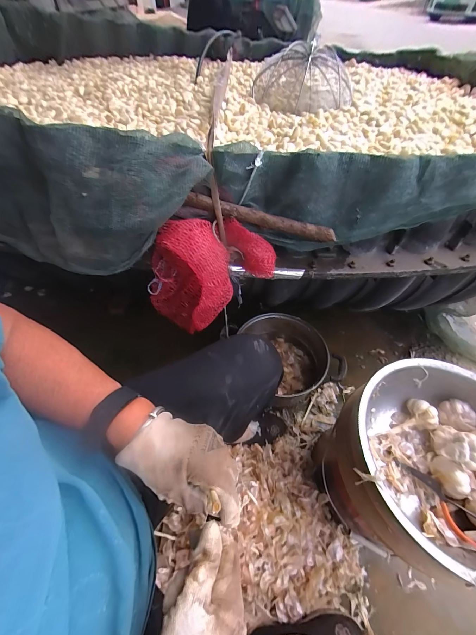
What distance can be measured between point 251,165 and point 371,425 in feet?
1.74

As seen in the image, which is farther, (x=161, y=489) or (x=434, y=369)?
(x=434, y=369)

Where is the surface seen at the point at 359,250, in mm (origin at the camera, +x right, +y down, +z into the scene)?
(250, -138, 529)

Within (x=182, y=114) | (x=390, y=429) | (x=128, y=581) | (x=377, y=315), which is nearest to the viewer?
(x=128, y=581)

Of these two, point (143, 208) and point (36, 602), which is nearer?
point (36, 602)

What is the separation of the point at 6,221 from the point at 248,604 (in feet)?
2.94

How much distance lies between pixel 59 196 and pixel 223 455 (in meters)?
0.44

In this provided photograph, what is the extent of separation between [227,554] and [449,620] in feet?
2.27

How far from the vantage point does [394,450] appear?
477 millimetres

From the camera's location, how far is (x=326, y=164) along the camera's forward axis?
0.41m

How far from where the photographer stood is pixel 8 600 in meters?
0.15

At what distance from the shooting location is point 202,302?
43.3 centimetres

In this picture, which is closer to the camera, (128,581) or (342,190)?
(128,581)

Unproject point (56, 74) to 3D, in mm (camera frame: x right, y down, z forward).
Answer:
(-737, -985, 1040)

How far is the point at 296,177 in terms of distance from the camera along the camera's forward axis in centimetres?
42.0

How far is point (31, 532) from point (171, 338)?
30.53 inches

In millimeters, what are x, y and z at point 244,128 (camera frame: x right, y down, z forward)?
(18, -507, 690)

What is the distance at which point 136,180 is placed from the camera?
37.1 cm

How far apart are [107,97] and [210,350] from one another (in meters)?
0.87

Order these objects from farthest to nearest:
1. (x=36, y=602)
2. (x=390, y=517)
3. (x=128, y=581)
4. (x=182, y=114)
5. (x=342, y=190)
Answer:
(x=182, y=114)
(x=342, y=190)
(x=390, y=517)
(x=128, y=581)
(x=36, y=602)

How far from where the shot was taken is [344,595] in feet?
1.86

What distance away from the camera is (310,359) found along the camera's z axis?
0.84 m

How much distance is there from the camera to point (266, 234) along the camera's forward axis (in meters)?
0.48
